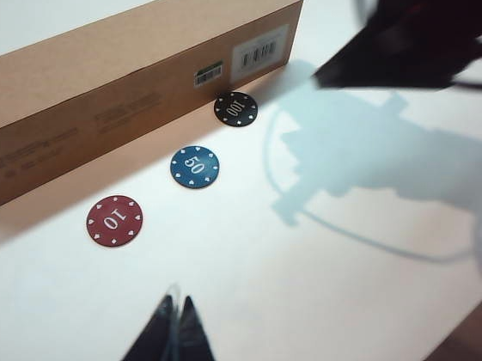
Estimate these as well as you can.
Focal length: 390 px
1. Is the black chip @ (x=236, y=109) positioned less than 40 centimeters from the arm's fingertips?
yep
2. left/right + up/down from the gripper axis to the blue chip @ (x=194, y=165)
To line the gripper up with the blue chip @ (x=194, y=165) in its own frame, it should move 0.8 centimeters left and 7.5 centimeters down.
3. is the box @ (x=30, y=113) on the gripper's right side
nope
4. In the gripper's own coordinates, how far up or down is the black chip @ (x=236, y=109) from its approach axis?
The up/down offset of the black chip @ (x=236, y=109) from the tool axis, in the gripper frame, is 5.0 centimeters down.
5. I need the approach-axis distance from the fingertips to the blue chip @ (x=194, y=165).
Moving straight along its axis, the tool tip reaches the level of the blue chip @ (x=194, y=165) after 19.7 centimeters.
